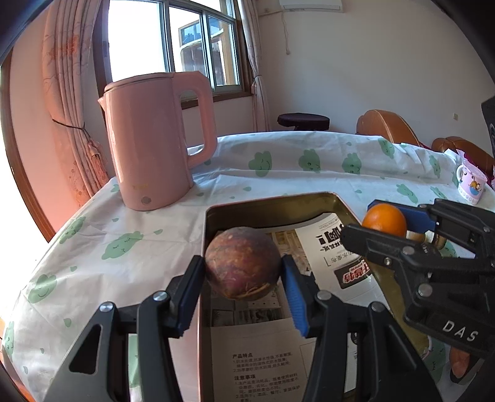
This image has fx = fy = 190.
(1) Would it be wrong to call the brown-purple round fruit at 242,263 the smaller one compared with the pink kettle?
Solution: No
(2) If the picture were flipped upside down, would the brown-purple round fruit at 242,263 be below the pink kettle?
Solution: No
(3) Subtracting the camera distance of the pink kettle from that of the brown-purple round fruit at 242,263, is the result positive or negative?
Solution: Negative
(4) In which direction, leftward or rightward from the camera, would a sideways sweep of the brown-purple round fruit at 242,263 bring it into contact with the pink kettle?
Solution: Leftward
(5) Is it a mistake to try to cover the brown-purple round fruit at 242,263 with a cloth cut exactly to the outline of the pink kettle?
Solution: No
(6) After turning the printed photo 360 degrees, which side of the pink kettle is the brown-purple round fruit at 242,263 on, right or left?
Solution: Right
